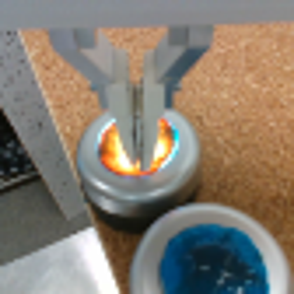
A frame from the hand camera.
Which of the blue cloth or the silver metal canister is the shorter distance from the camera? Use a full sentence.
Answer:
Depth-wise, of the blue cloth and the silver metal canister, the nearer is the blue cloth.
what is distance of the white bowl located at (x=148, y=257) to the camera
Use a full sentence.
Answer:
The estimated depth of the white bowl located at (x=148, y=257) from the camera is 15.9 cm.
